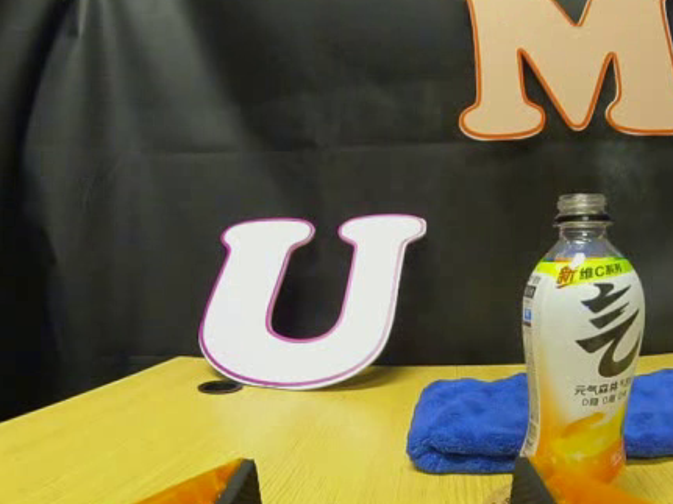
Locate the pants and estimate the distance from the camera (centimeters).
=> no pants in view
Range to the spot at pixel (78, 208) (centimeters)? Just the number.
=> 83.3
Find a blue towel and give the pixel.
=> (642, 414)
